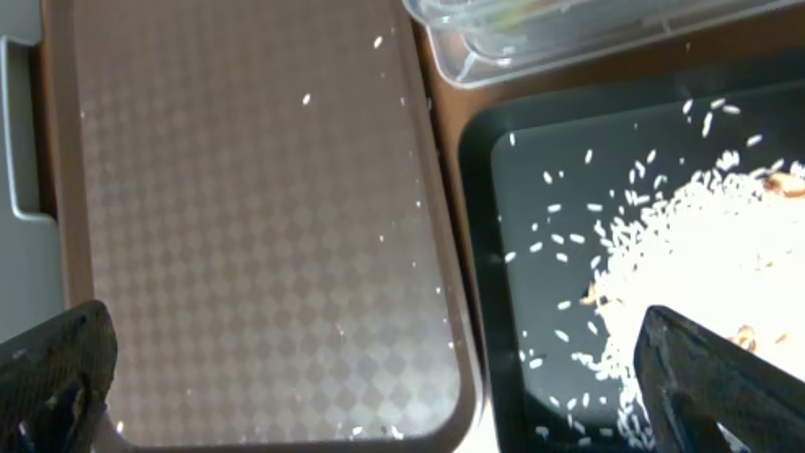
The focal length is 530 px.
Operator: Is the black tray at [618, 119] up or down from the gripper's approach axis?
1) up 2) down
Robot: 2)
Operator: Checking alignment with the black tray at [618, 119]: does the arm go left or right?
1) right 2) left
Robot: 1)
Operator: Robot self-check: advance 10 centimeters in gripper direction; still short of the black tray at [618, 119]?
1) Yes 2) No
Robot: 1)
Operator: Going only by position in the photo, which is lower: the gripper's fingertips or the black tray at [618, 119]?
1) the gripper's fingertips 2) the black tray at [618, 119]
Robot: 1)
